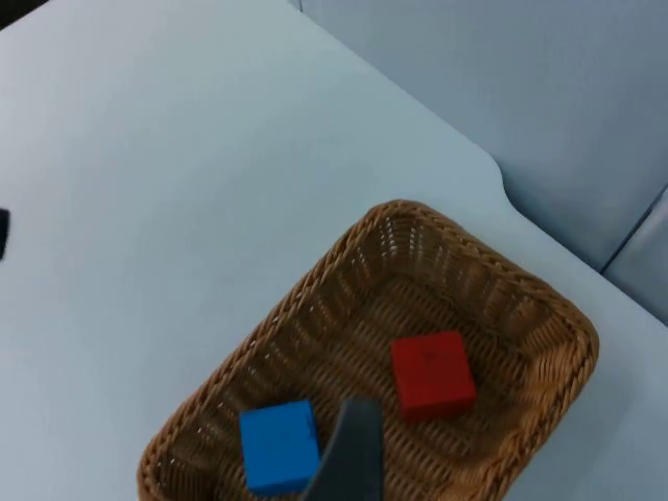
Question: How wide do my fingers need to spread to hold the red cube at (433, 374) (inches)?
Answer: 2.0

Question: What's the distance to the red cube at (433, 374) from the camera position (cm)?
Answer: 43.3

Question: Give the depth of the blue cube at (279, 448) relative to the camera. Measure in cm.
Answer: 41.8

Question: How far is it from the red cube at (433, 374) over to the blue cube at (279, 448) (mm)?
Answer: 114

